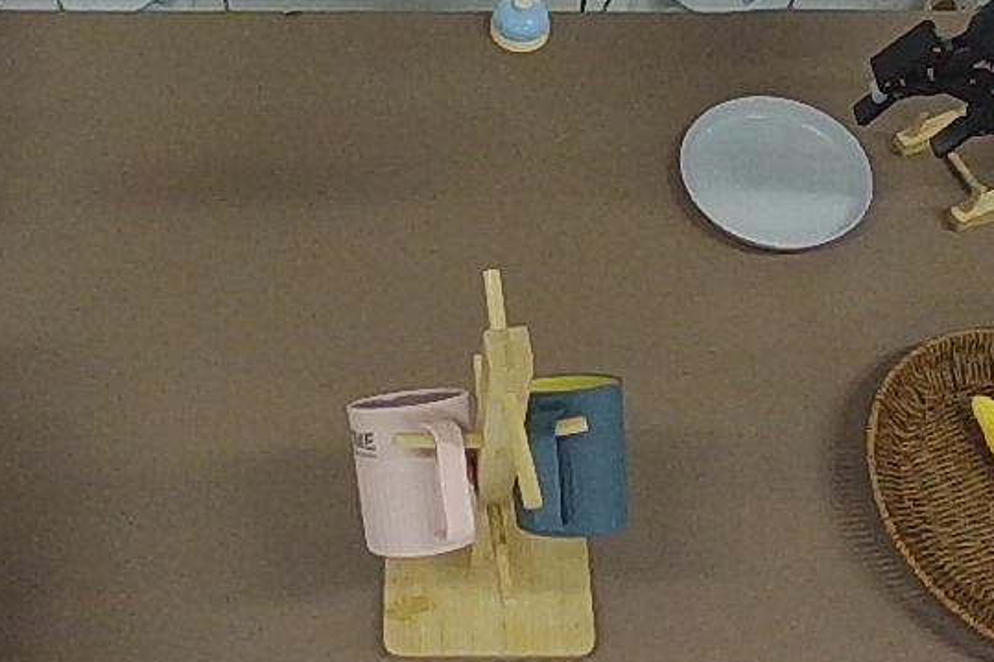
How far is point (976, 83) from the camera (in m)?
0.912
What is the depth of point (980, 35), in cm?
88.8
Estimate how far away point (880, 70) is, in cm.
92.5
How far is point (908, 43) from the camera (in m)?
0.910
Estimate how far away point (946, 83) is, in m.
0.915
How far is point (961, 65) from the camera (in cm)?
90.9
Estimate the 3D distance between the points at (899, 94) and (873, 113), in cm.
3.0
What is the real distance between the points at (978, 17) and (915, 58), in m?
0.060
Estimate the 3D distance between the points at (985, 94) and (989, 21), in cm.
7.2
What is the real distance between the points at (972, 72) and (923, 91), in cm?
3.9
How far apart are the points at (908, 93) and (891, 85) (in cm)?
2.0
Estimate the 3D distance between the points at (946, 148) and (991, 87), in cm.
8.5
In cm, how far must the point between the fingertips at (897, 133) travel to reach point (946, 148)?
4.6
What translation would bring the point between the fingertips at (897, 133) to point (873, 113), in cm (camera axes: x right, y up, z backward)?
-3.5, 1.5, 3.5
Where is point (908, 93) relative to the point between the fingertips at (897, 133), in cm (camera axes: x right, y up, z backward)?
-1.5, 2.9, 5.9
